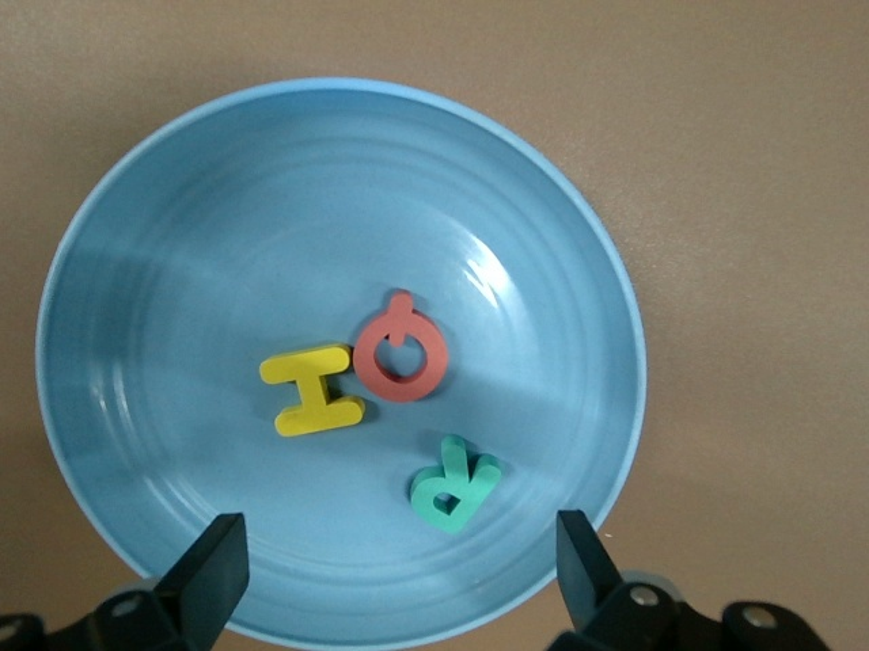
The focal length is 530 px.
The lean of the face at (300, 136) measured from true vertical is 52°.
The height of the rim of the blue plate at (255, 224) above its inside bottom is 1 in.
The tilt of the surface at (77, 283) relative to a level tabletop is 47°.
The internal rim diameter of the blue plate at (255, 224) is 7 in.
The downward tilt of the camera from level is 77°.
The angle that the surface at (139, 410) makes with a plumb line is 67°.
